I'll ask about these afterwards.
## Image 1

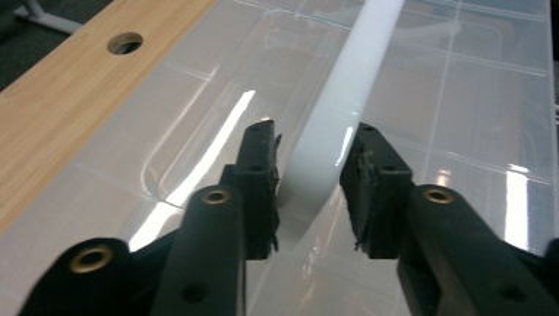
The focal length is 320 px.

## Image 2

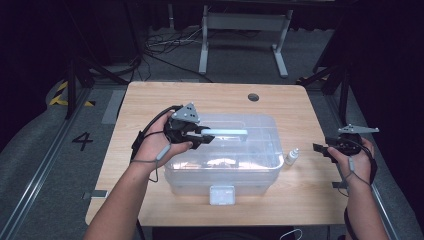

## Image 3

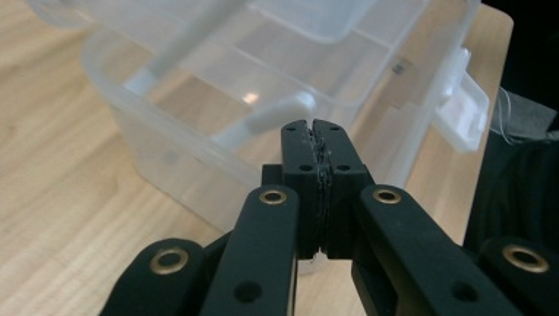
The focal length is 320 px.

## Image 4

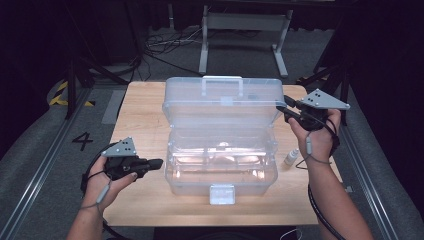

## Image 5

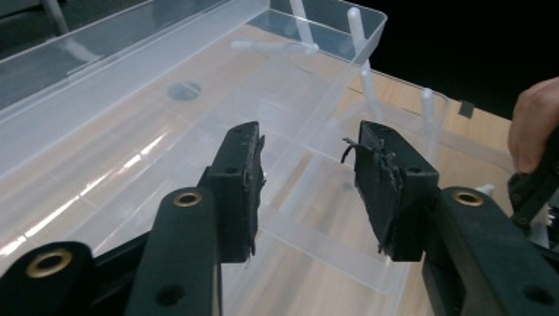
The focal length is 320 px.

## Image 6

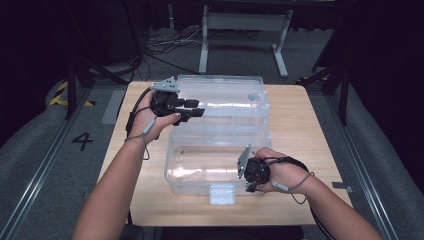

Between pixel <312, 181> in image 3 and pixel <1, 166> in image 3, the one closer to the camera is pixel <312, 181> in image 3.
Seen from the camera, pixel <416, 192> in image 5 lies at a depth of 0.077 meters.
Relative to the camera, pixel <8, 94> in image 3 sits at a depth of 0.277 meters.
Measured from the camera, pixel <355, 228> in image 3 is 0.085 meters away.
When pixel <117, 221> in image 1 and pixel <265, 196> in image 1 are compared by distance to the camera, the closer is pixel <265, 196> in image 1.
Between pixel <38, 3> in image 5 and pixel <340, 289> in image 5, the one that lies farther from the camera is pixel <38, 3> in image 5.
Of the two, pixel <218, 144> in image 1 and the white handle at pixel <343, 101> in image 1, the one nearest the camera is the white handle at pixel <343, 101> in image 1.
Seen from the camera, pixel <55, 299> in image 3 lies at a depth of 0.195 meters.
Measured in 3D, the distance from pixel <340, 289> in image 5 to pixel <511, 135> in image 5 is 0.196 meters.
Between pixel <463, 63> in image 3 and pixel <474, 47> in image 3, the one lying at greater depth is pixel <474, 47> in image 3.
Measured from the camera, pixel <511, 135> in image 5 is 0.238 meters away.
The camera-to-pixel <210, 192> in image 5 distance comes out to 0.077 meters.
